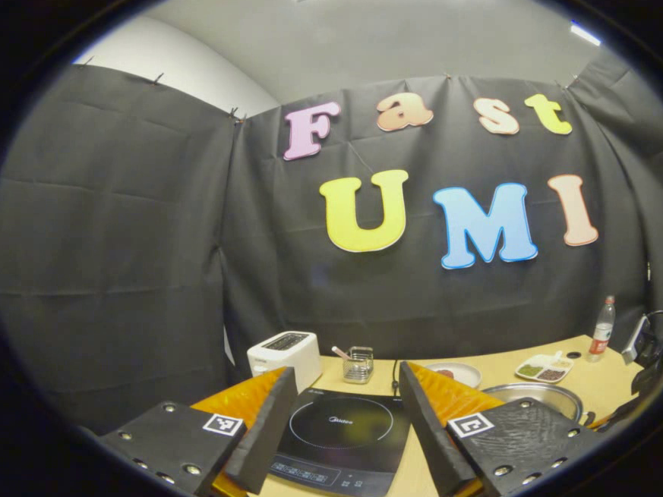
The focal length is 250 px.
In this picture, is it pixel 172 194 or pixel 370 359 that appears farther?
pixel 172 194

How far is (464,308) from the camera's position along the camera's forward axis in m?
0.753

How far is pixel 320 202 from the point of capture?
0.965 m

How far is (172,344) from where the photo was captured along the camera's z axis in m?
0.726

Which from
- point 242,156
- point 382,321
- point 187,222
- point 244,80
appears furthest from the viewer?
point 244,80

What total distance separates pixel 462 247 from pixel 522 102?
0.957 meters

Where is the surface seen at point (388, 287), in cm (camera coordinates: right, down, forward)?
(20.4, 15.9, 84.6)

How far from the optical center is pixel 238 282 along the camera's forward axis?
1.031 meters

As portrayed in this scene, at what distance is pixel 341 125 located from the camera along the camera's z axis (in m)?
1.009

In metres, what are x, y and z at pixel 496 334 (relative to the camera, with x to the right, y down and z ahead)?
(0.612, 0.370, 0.706)

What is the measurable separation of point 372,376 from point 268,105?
2.800m

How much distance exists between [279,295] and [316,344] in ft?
1.131

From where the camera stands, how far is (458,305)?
2.497 ft

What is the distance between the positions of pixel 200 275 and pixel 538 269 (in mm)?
1361

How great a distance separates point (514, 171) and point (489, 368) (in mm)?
832

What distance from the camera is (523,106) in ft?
2.294

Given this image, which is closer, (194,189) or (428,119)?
(428,119)

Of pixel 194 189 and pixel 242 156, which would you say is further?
pixel 242 156

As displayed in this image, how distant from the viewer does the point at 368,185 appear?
0.910 metres

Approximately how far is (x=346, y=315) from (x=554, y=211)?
96.6 centimetres

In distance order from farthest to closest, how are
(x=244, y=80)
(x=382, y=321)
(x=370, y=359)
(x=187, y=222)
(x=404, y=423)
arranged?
(x=244, y=80) > (x=187, y=222) > (x=382, y=321) > (x=370, y=359) > (x=404, y=423)

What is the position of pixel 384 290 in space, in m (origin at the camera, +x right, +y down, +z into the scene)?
(0.191, 0.172, 0.850)

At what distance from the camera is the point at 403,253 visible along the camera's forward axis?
0.833 m
